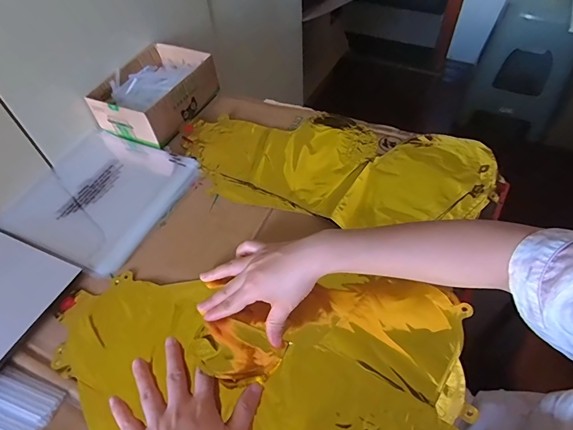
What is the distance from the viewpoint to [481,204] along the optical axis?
0.517 m

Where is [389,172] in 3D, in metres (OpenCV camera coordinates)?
(0.152, -0.063, 0.548)

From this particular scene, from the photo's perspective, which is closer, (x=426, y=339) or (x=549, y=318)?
(x=549, y=318)

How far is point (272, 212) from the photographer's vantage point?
510 mm

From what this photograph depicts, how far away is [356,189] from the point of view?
20.78 inches

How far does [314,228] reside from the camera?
0.487 meters

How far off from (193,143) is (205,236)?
182 mm

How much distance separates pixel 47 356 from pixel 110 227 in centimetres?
31.2

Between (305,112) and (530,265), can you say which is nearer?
(530,265)

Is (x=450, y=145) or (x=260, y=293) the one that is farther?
(x=450, y=145)

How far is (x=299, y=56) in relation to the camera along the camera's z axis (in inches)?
54.66

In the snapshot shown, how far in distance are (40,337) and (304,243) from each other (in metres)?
0.318

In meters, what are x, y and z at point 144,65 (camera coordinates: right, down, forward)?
(-0.260, -0.274, 0.679)

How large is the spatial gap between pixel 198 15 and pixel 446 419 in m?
0.827

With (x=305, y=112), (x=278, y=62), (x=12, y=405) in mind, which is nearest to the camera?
(x=12, y=405)

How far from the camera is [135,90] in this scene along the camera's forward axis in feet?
2.022

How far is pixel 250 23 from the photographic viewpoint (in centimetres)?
131.7

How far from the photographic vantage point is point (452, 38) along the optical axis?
220.3 centimetres

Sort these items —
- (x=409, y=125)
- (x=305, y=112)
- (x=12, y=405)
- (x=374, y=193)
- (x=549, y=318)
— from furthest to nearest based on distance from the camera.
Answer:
(x=409, y=125), (x=305, y=112), (x=374, y=193), (x=12, y=405), (x=549, y=318)

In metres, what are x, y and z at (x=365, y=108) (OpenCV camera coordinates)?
(0.464, -0.623, 2.172)

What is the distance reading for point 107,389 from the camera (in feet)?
1.245

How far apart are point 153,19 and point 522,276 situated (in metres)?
0.761

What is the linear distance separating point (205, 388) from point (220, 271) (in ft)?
0.407
